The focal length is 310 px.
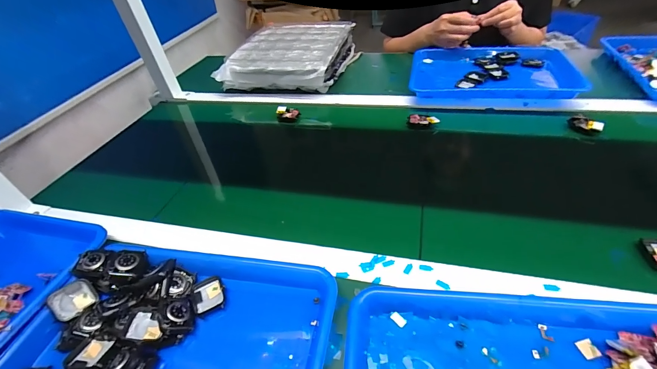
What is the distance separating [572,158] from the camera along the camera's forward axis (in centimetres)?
90.6

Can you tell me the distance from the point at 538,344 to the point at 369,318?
16.3 centimetres

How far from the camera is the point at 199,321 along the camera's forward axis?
35.5 cm

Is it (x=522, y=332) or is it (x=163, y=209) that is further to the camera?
(x=163, y=209)

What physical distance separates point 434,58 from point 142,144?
75.8 centimetres

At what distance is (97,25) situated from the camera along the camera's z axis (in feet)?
3.902

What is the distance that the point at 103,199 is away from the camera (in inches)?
28.18

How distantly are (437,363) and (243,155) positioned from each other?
201.0 cm

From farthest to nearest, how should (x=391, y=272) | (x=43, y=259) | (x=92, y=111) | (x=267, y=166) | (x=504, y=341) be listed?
(x=267, y=166) → (x=92, y=111) → (x=43, y=259) → (x=391, y=272) → (x=504, y=341)

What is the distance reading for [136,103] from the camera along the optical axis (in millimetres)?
1412

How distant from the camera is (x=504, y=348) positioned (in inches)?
12.03

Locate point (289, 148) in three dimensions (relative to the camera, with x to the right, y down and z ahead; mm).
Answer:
(-286, -264, 2324)

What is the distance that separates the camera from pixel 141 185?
0.806 meters

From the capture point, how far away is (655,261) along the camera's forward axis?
354 mm

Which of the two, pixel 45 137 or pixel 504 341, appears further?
pixel 45 137

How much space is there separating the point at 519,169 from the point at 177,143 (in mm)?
1017

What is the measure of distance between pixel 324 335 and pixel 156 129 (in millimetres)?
721

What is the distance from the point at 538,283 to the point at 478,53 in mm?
606

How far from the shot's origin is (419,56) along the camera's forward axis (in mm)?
785

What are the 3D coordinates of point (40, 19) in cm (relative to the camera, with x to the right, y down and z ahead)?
(-91.3, -52.4, 100.0)

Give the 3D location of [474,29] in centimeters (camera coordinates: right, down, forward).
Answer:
(34.5, -36.7, 74.4)

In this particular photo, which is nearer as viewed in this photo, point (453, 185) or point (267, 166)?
point (453, 185)

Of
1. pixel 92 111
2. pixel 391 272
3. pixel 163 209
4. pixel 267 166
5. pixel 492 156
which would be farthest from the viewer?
pixel 267 166
